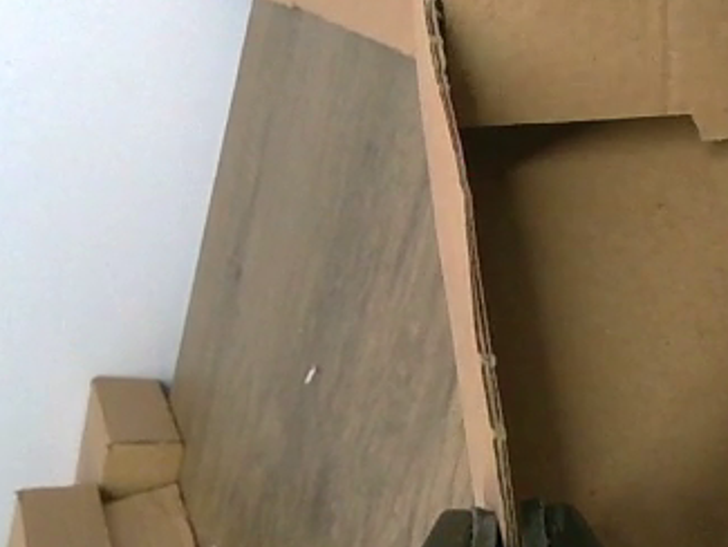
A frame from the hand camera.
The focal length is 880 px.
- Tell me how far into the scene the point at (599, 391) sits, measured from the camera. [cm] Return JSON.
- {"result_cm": 11.2}
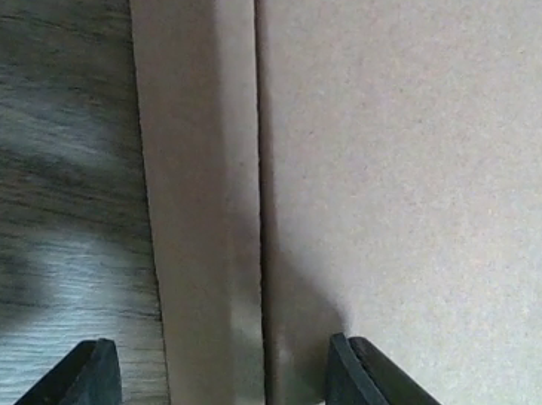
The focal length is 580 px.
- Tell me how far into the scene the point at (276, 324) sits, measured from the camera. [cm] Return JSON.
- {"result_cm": 9.0}
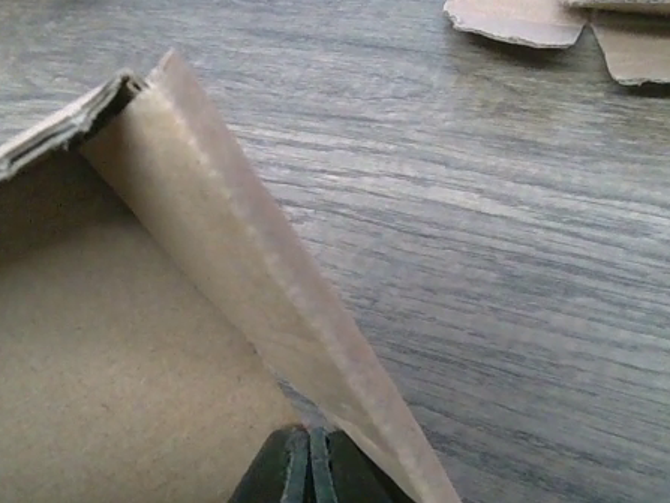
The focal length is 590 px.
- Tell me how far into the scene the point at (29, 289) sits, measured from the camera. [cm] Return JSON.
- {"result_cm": 7.3}
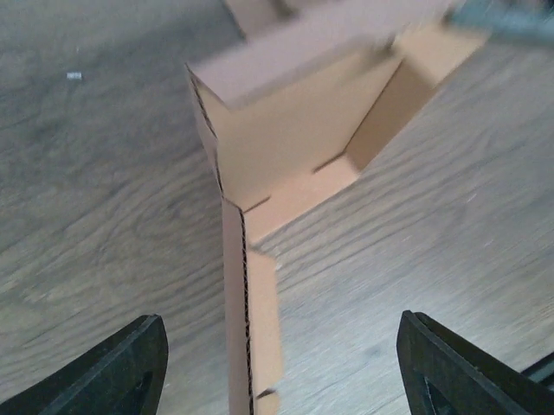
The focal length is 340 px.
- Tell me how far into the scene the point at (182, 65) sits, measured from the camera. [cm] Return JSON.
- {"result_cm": 35.0}
